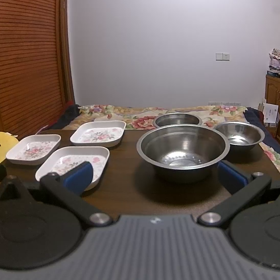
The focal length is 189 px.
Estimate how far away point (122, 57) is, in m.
2.201
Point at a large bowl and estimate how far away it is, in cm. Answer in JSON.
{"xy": [182, 151], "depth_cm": 40.8}
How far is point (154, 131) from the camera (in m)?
0.398
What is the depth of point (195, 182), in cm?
31.3
